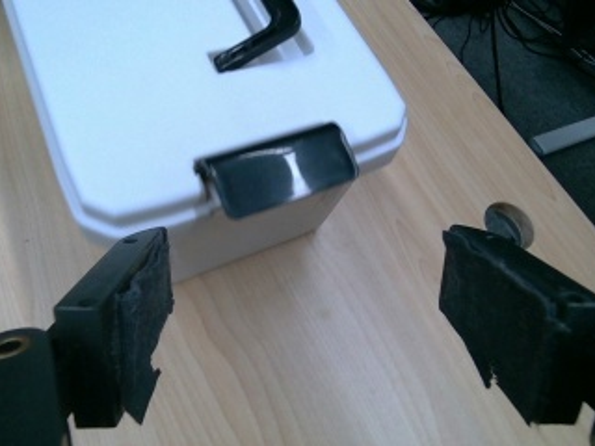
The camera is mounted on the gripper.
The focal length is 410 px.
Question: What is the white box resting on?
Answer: The white box is sitting on the table.

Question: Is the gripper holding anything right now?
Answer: No, the jaws are open with nothing between them but the view of the table.

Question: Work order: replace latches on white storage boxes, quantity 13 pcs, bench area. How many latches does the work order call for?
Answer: The work order calls for 13 pcs.

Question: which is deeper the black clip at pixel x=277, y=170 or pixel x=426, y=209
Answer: Pixel x=426, y=209

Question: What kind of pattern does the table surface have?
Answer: The table has a light wood grain pattern.

